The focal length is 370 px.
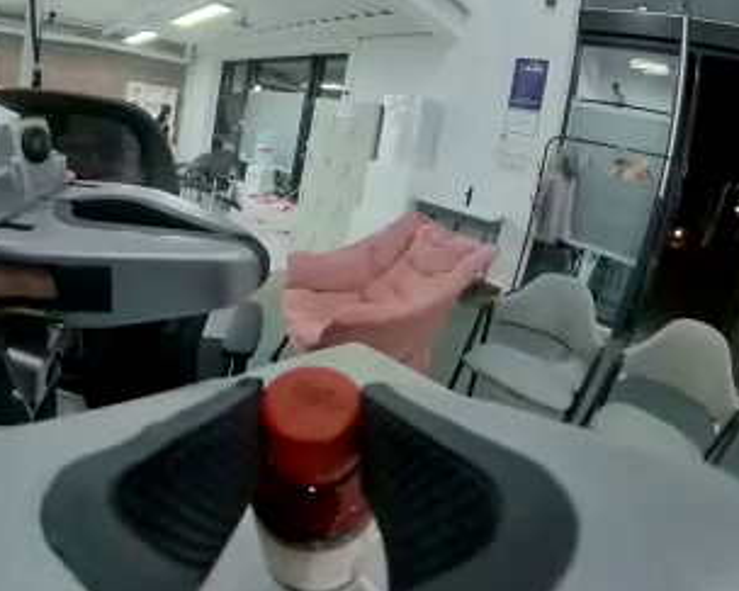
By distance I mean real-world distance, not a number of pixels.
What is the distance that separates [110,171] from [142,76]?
19.916 ft

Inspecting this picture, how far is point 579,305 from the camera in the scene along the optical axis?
156.6 cm

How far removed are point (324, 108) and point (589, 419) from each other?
361.6cm

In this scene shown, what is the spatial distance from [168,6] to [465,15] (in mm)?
3263

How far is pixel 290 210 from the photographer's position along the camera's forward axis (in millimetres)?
4510

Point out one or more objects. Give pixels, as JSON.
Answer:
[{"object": "small bottle", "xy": [314, 490]}]

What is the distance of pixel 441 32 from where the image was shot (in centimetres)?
296.1

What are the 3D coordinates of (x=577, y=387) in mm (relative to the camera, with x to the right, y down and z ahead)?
(849, 403, 1479)

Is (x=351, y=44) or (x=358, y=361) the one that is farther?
(x=351, y=44)

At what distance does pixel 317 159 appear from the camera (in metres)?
3.81

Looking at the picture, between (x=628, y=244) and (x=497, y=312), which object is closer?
(x=497, y=312)

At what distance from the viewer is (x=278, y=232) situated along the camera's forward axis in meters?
4.39

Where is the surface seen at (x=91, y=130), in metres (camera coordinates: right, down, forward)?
(-0.358, -0.198, 0.351)

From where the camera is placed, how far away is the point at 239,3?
3.19 meters

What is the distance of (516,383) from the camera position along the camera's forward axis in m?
1.41

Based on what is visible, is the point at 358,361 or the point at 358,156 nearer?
the point at 358,361

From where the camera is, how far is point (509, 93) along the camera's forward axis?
114.90 inches

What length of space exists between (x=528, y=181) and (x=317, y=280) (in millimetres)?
2314
